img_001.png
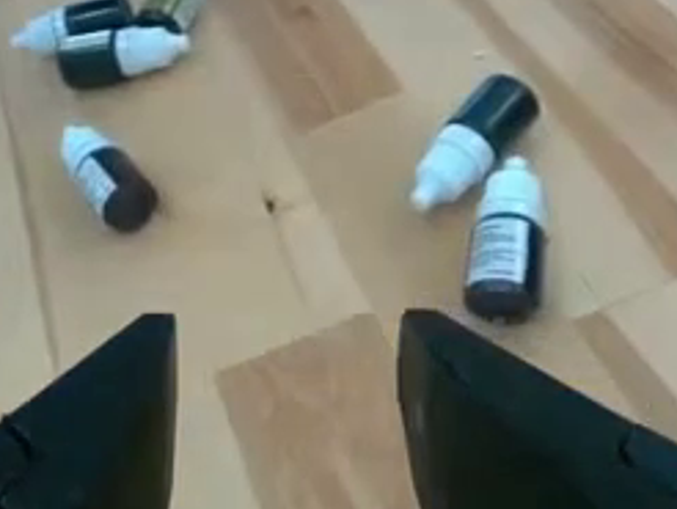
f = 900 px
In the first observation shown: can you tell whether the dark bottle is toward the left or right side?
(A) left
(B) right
B
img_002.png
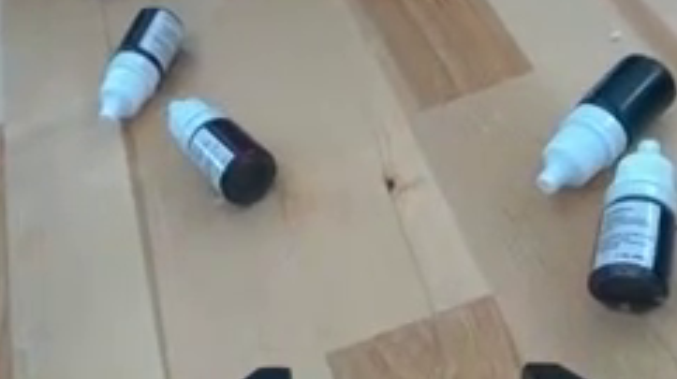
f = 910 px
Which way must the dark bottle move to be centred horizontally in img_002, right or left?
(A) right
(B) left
B
